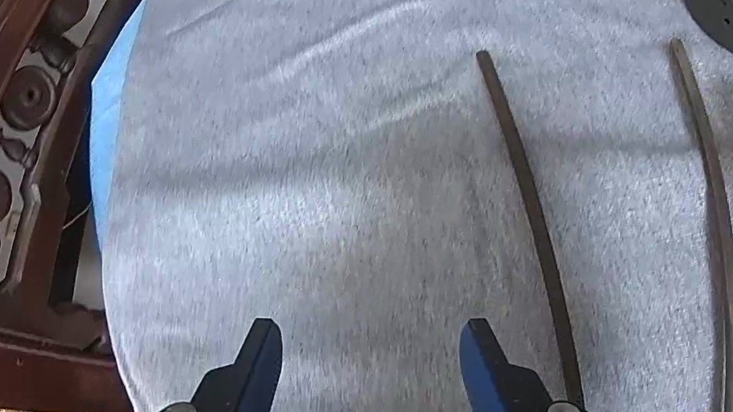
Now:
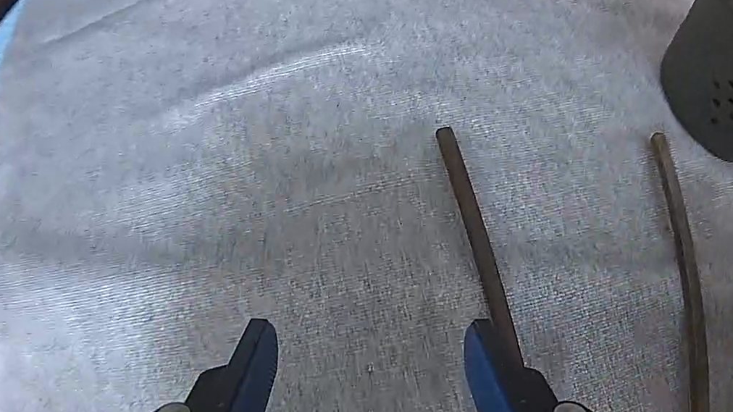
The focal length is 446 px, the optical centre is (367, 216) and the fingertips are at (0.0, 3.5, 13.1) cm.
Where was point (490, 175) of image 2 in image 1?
[526, 87]
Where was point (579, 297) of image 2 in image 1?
[602, 177]
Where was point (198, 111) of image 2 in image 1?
[296, 67]
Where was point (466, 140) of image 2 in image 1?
[506, 62]
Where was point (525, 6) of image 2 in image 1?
out of view
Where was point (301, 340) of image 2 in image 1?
[373, 221]
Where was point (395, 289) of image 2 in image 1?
[444, 177]
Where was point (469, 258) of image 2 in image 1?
[504, 149]
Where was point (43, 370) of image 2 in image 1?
[169, 273]
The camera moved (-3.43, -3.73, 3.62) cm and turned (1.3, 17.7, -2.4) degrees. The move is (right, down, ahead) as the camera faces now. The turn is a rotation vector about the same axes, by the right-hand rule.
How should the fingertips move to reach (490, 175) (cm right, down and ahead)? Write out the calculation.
Match in image 1: (526, 87)
Lens distortion: too large to triangulate
Estimated depth ≈ 16.8 cm
Right of the camera ≈ 4.8 cm
Down from the camera ≈ -1.6 cm
Offset = (right, down, depth) - fingertips = (4.8, -1.6, 16.8) - (0.0, 3.5, 13.1) = (4.8, -5.1, 3.7) cm
Between the fingers? no
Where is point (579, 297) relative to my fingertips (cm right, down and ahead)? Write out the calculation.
Match in image 1: (602, 177)
Lens distortion: large, but it mostly cancels out here
With the camera's turn undone = (602, 177) rotated by (-1.3, -17.7, 2.4) degrees = (447, 197)
Shift in x = 447 - 579 = -132 px
Pixels from centre = 447 - 367 = 80 px
Depth = (focal length · move right - pixels from centre · move ahead) / shift = (446 · (-3.43) - 80 · 3.62) / (-132) = (-1529.78 - 289.6) / (-132) = -1819.38 / (-132) = 13.8 cm
Right of the camera ≈ 7.2 cm
Down from the camera ≈ 2.8 cm
Offset = (right, down, depth) - fingertips = (7.2, 2.8, 13.8) - (0.0, 3.5, 13.1) = (7.2, -0.7, 0.7) cm
Between the fingers? no
